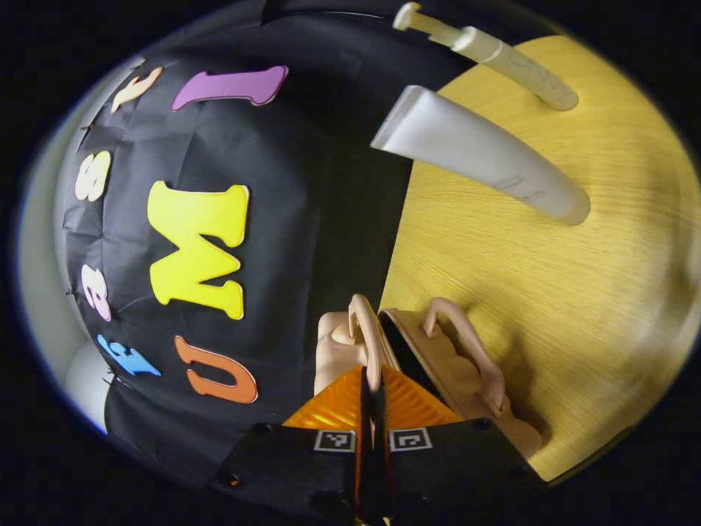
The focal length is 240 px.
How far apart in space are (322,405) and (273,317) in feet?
1.445

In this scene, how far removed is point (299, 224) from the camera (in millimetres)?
438

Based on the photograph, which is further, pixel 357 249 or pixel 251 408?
pixel 251 408

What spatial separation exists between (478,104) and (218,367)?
0.929m

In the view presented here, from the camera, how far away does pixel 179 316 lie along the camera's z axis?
0.486 metres

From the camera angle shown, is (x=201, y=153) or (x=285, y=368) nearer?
(x=201, y=153)

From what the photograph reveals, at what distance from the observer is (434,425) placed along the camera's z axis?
0.199 feet

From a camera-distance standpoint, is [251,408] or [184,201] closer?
[184,201]

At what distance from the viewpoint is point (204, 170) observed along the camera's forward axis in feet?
1.254

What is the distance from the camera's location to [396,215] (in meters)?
0.465

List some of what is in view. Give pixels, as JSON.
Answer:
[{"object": "small pink suitcase", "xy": [471, 372]}, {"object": "white tube", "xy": [485, 157]}, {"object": "cream pump bottle", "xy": [507, 62]}, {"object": "wooden table", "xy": [566, 307]}]

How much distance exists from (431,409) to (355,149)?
0.467 meters

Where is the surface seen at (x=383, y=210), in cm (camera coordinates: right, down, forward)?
(6.6, -12.1, 45.7)

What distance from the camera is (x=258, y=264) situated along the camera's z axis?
454 millimetres

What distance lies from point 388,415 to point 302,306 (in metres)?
0.431

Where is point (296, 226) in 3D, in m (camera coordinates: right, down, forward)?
(-0.105, -0.079, 0.438)

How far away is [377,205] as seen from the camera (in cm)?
45.2

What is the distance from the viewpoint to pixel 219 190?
0.399 m
